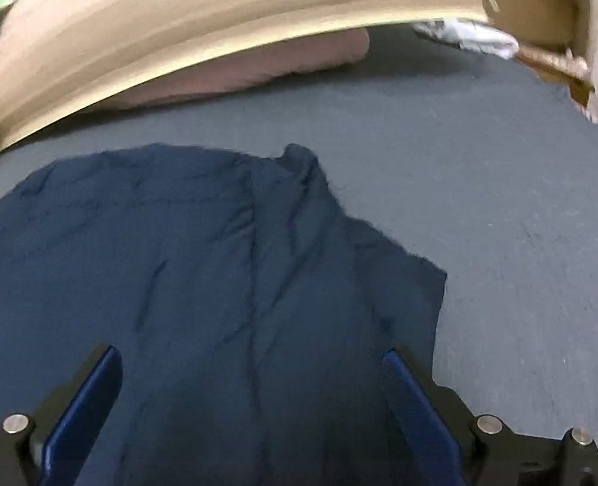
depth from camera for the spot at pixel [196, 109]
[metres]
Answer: 0.514
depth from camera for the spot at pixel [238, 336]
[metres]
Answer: 0.183
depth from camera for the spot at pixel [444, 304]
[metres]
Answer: 0.227
